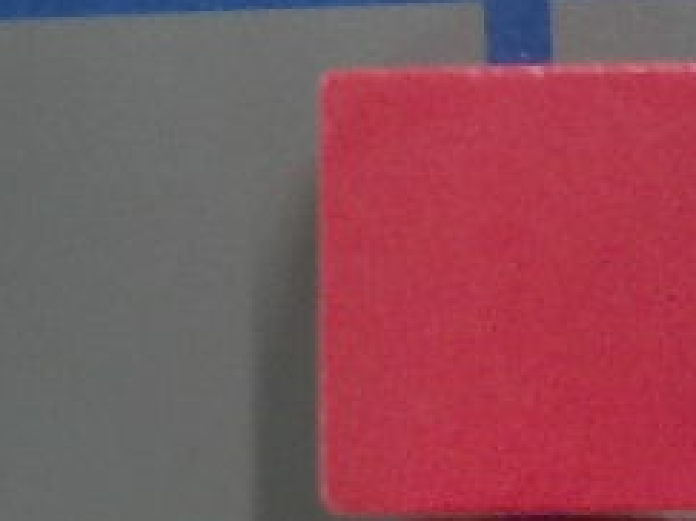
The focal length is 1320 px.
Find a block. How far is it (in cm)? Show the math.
Pixel: (534, 224)
Edge pixels: (534, 67), (534, 513)
Apparent size = 513 - 67 = 446 px
Actual size: about 5.2 cm
Depth = focal length * actual size / apparent size = 1320 * 5.2 / 446 = 15.4 cm
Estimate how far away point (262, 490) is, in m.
0.201
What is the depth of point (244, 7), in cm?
20.0
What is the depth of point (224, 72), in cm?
20.0
